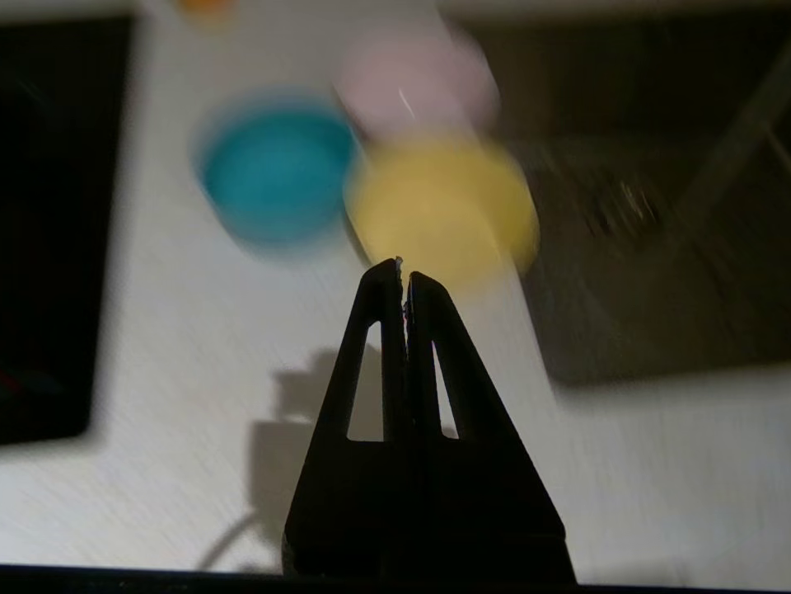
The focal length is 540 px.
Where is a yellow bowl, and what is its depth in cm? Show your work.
Position in the image: (438, 200)
Edge pixels: (356, 233), (529, 191)
Size in the image = √((529 - 356)² + (233 - 191)²) = 178 px
True size ≈ 12.5 cm
Depth = focal length · true size / size in the image = 540 · 12.5 / 178 = 37.9 cm
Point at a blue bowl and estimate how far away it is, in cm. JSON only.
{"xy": [281, 153], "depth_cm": 43.9}
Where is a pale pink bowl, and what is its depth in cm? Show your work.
Position in the image: (416, 83)
Edge pixels: (336, 89), (491, 75)
Size in the image = √((491 - 336)² + (89 - 75)²) = 156 px
True size ≈ 13.0 cm
Depth = focal length · true size / size in the image = 540 · 13.0 / 156 = 45.0 cm
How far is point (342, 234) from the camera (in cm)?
39.9
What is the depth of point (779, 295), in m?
0.369
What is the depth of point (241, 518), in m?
0.312
